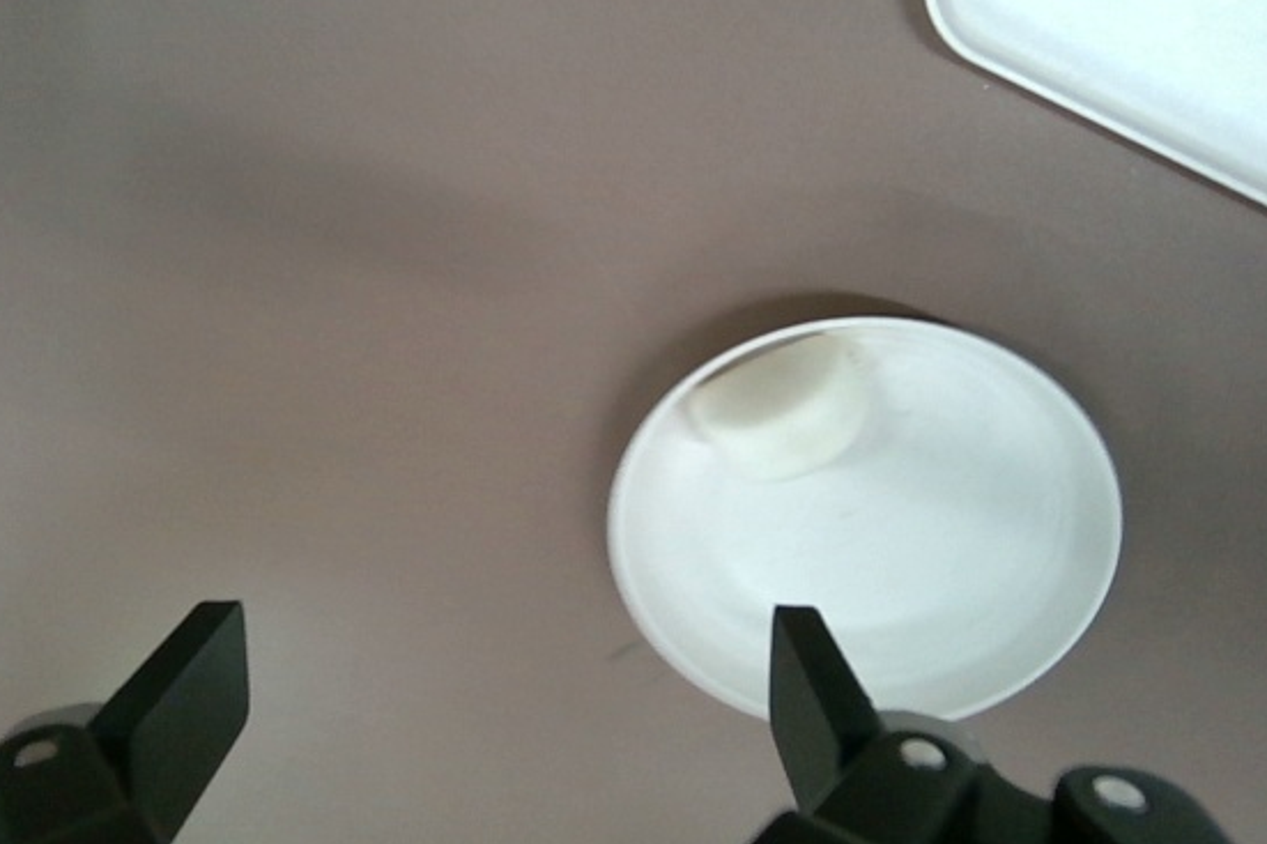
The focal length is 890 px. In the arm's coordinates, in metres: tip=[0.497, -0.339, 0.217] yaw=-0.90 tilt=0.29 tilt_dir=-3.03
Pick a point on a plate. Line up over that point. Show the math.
Plate: at (948, 541)
Where the gripper would land: (620, 295)
Gap right in the picture ≈ 0.142 m
Gap up in the picture ≈ -0.105 m
Picture right, in the arm's axes = (cos(yaw), sin(yaw)) = (cos(-0.90), sin(-0.90)) = (0.622, -0.783)
Picture up, in the arm's axes = (-sin(yaw), cos(yaw)) = (0.783, 0.622)
Move = gap right × picture right + gap up × picture up = 0.142 × (0.622, -0.783) + (-0.105) × (0.783, 0.622) = (0.006, -0.176) m
Goal = tip + move = (0.497, -0.339) + (0.006, -0.176) = (0.503, -0.515) m
Length of the move = √(0.006² + (-0.176)²) = 0.176 m
Lined up before the move (within 0.02 m)? 0.176 ≥ 0.02, so no
